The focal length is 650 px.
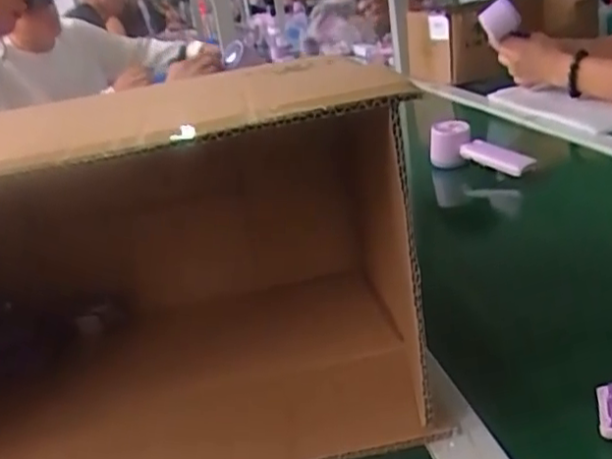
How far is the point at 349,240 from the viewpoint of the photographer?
0.57 m

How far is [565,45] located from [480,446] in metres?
1.10

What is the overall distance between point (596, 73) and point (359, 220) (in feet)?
2.68

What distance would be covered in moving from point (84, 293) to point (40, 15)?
1.27 meters

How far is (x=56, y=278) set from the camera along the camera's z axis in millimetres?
700

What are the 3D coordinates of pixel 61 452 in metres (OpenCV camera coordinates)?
(-0.170, 0.155, 0.452)

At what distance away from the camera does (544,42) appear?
126.5 centimetres

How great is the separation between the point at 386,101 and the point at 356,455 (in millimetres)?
216

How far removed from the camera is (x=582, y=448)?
39.6 centimetres

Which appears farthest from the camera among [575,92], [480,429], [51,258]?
[575,92]

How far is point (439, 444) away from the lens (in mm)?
403

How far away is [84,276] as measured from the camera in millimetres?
703

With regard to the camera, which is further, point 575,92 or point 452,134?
point 575,92

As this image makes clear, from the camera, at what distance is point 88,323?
593mm

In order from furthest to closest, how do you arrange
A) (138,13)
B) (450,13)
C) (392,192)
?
(138,13) → (450,13) → (392,192)

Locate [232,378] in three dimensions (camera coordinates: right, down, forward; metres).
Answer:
(-0.057, 0.115, 0.502)

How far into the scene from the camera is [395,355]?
503 millimetres

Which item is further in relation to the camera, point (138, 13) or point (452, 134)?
point (138, 13)

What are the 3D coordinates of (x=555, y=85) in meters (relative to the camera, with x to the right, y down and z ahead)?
(0.506, -0.293, 1.328)

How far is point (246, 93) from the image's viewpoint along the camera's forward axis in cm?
54.7

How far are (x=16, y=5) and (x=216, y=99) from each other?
0.60m

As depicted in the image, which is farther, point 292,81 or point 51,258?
point 51,258

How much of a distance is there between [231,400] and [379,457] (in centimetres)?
12.4
